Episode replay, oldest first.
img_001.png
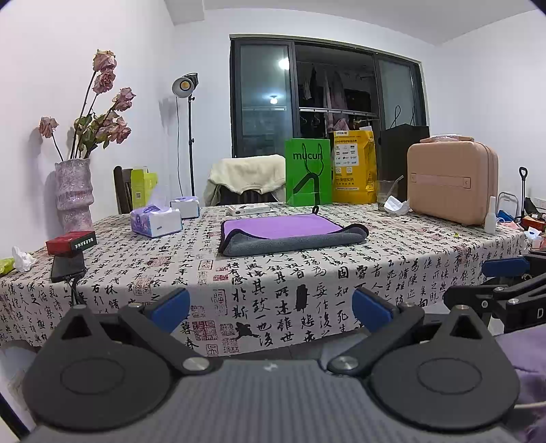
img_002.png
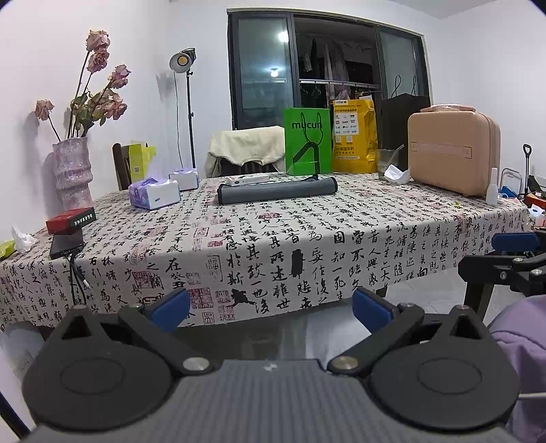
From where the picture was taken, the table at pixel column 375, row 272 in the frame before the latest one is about 380 millimetres away.
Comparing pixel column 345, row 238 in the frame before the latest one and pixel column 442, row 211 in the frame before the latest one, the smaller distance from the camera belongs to pixel column 345, row 238 in the frame before the latest one.
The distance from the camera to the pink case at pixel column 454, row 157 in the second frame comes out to 549 millimetres.
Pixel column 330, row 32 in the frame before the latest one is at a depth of 2129 millimetres.
